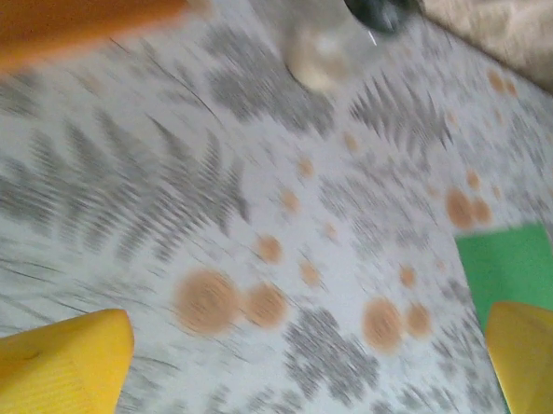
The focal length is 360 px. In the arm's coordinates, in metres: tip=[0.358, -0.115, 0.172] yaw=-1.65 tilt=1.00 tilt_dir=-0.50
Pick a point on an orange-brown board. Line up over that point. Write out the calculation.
Orange-brown board: at (54, 7)
Going straight down, the gripper lands at: (171, 342)
Gap right in the image: about -0.103 m
Gap up in the image: about 0.193 m
Image right, in the arm's axes = (cos(yaw), sin(yaw)) = (cos(-1.65), sin(-1.65)) = (-0.079, -0.997)
Image up, in the arm's axes = (-sin(yaw), cos(yaw)) = (0.997, -0.079)
Move = gap right * image right + gap up * image up = -0.103 * (-0.079, -0.997) + 0.193 * (0.997, -0.079) = (0.201, 0.087) m
Target = tip + move = (0.358, -0.115) + (0.201, 0.087) = (0.559, -0.028) m
Distance to move = sqrt(0.201^2 + 0.087^2) = 0.219 m
Already lined up (within 0.02 m)? 0.219 >= 0.02, so no
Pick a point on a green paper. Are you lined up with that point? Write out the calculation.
Green paper: at (510, 265)
Going straight down, the gripper lands at: (171, 342)
Gap right in the image: about 0.368 m
Gap up in the image: about 0.083 m
Image right, in the arm's axes = (cos(yaw), sin(yaw)) = (cos(-1.65), sin(-1.65)) = (-0.079, -0.997)
Image up, in the arm's axes = (-sin(yaw), cos(yaw)) = (0.997, -0.079)
Move = gap right * image right + gap up * image up = 0.368 * (-0.079, -0.997) + 0.083 * (0.997, -0.079) = (0.054, -0.373) m
Target = tip + move = (0.358, -0.115) + (0.054, -0.373) = (0.412, -0.488) m
Distance to move = sqrt(0.054^2 + (-0.373)^2) = 0.377 m
Lined up (within 0.02 m)? 0.377 >= 0.02, so no
